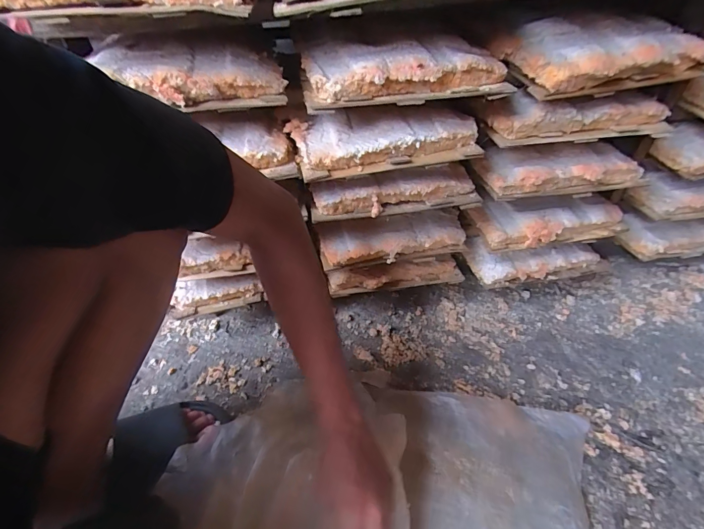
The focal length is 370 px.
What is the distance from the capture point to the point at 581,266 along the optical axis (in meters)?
0.611

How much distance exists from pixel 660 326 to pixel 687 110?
34.6 centimetres

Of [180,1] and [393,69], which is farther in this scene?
[393,69]

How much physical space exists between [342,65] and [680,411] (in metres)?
0.657

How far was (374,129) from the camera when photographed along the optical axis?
43.6 centimetres

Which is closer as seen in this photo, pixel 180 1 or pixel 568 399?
pixel 180 1

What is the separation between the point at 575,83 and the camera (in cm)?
39.4

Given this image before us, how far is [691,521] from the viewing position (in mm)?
426

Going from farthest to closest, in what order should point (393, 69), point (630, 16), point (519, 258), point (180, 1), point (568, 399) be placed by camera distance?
point (519, 258)
point (568, 399)
point (630, 16)
point (393, 69)
point (180, 1)

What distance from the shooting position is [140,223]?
234mm

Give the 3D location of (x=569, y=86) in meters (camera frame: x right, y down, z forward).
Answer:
(0.235, -0.193, 0.395)

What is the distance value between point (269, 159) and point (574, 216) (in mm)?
455

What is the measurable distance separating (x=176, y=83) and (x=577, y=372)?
0.655 m

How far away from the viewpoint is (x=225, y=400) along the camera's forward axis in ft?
1.829

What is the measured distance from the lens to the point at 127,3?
0.301 meters

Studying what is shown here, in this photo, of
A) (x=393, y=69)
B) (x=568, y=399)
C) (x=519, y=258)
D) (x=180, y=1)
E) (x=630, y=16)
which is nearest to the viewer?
(x=180, y=1)

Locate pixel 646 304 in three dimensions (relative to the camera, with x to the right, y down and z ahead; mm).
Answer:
(531, 72, 659)

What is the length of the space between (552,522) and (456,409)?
0.152 metres

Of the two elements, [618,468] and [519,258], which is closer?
[618,468]

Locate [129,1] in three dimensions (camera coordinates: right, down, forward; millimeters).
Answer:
(-183, -216, 300)

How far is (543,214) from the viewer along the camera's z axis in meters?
0.562

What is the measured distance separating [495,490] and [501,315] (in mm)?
308

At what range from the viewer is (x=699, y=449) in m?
0.488
